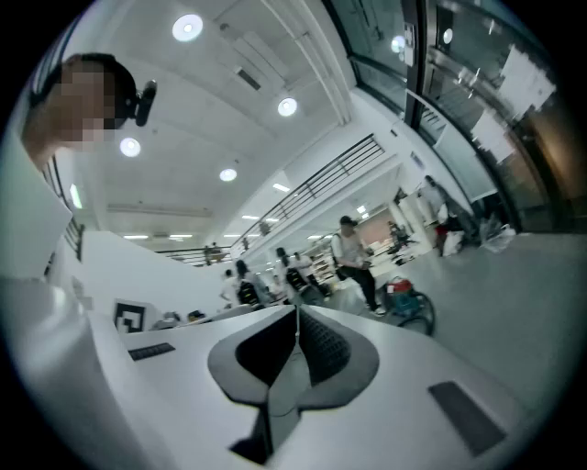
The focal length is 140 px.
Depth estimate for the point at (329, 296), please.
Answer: about 421.3 cm
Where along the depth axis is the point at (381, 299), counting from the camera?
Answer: about 167.8 cm
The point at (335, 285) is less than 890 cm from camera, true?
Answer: yes
